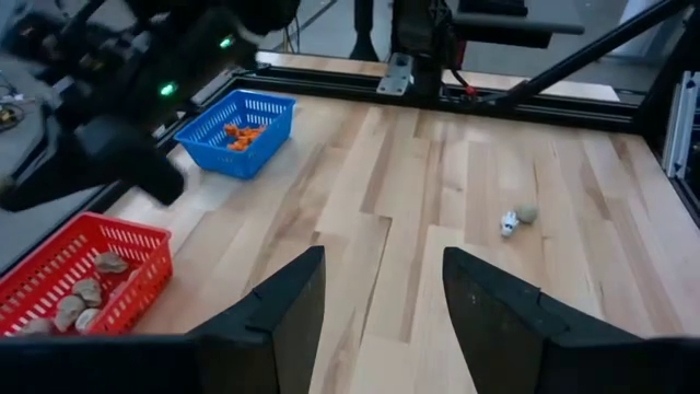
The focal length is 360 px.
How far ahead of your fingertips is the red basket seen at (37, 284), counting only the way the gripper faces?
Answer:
Roughly 18.8 centimeters ahead of the tips.
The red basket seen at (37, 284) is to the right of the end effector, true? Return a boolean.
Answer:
false
